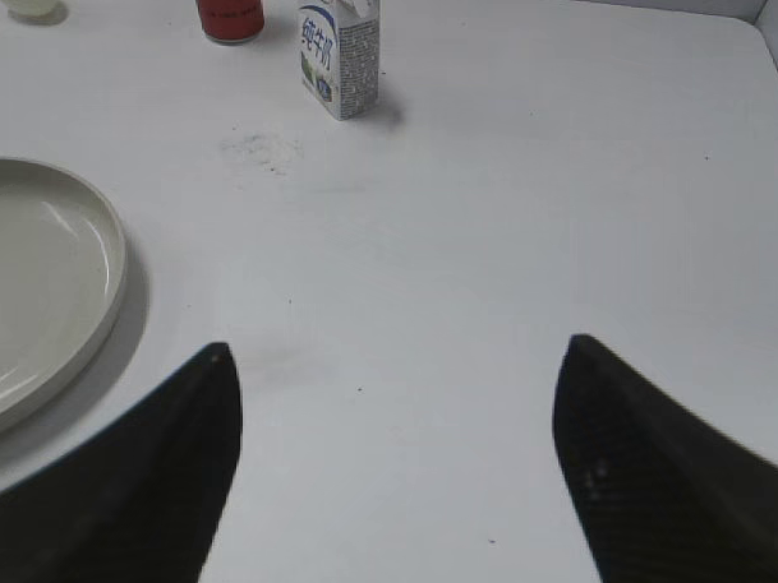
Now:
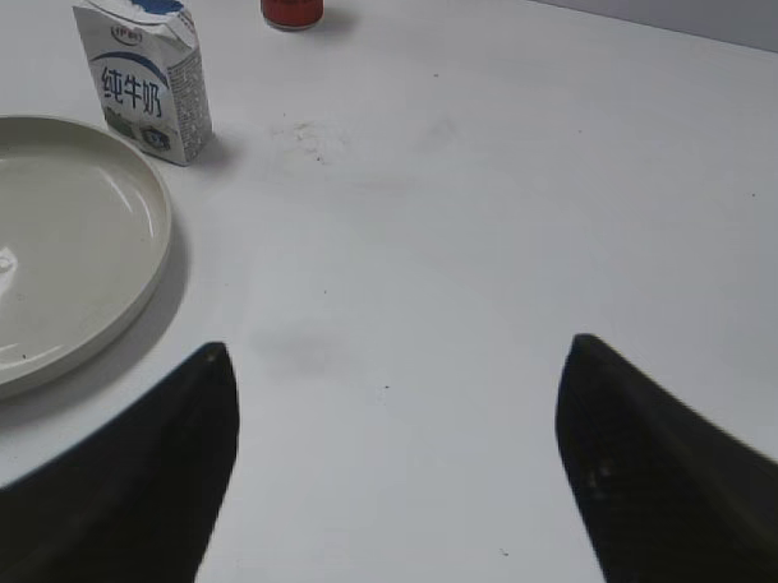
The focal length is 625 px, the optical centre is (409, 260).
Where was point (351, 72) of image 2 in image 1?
[298, 78]
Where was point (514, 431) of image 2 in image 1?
[493, 420]
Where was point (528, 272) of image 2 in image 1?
[493, 259]
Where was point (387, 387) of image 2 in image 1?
[362, 390]
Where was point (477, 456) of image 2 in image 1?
[458, 449]
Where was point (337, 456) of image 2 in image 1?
[317, 466]
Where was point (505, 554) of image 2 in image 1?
[496, 544]
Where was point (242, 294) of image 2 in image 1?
[205, 313]
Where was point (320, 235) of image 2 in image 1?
[280, 245]
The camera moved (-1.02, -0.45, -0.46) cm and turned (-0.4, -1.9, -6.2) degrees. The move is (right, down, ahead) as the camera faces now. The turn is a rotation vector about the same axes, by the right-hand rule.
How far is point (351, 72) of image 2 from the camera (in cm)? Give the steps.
Match in image 1: (298, 78)
Lens distortion: small
Corrected for the turn = (298, 78) rotated by (0.4, 1.9, 6.2) degrees = (339, 64)
Shift in x = 339 - 351 = -12 px
Pixels from centre = 339 - 409 = -70 px
Depth = (focal length · move right - pixels from centre · move ahead) / shift = (625 · (-1.02) - (-70) · (-0.46)) / (-12) = (-637.5 - 32.2) / (-12) = -669.7 / (-12) = 55.8 cm
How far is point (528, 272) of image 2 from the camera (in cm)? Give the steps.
Match in image 1: (493, 259)
Lens distortion: small
Corrected for the turn = (493, 259) rotated by (0.4, 1.9, 6.2) degrees = (514, 265)
Shift in x = 514 - 528 = -14 px
Pixels from centre = 514 - 409 = 105 px
Depth = (focal length · move right - pixels from centre · move ahead) / shift = (625 · (-1.02) - 105 · (-0.46)) / (-14) = (-637.5 - (-48.3)) / (-14) = -589.2 / (-14) = 42.1 cm
